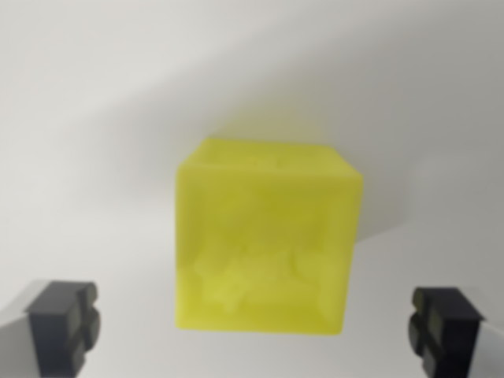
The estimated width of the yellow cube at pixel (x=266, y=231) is 5.4 centimeters.
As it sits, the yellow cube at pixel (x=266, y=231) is 5.7 centimeters tall.
